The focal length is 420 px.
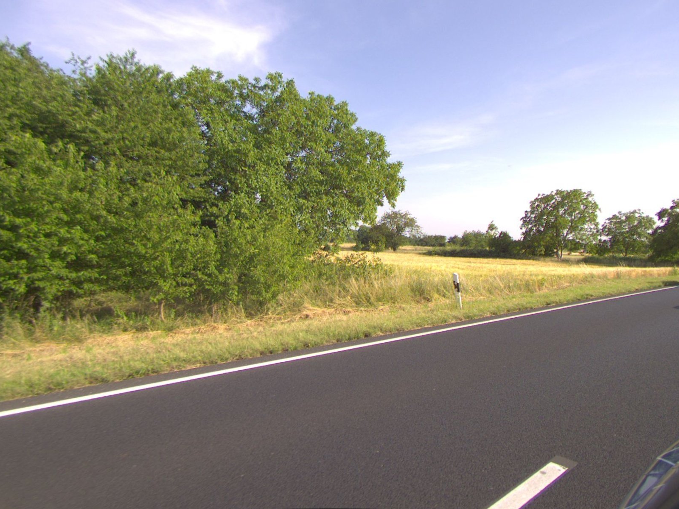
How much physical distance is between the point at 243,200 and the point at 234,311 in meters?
8.66

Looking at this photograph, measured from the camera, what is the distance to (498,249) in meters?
69.2

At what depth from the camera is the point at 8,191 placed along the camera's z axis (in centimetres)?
895

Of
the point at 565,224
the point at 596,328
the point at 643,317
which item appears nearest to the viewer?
the point at 596,328

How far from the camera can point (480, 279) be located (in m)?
17.9

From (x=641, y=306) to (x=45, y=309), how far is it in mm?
15160

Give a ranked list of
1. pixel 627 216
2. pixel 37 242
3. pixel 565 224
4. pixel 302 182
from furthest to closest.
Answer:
pixel 627 216 → pixel 565 224 → pixel 302 182 → pixel 37 242

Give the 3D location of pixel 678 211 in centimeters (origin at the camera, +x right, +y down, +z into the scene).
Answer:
(4240, -524, 5343)

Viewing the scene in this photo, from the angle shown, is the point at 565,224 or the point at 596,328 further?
the point at 565,224

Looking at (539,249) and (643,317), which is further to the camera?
(539,249)

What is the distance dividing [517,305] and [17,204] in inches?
479

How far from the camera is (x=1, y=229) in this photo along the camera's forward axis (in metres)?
9.66

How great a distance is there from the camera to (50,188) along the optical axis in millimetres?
9034

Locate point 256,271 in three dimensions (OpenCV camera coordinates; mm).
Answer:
(-2460, 487, 12427)

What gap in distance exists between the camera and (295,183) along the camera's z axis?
67.1ft

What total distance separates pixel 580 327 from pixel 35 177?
11.6 metres

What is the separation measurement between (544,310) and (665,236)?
175 feet

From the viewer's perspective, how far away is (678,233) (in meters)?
51.0

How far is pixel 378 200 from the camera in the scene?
26.7 metres

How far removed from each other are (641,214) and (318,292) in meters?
70.5

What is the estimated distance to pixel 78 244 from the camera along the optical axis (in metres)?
9.34

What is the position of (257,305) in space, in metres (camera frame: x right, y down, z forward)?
(-2.33, 1.39, 11.94)

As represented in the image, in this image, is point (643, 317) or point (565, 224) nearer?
point (643, 317)
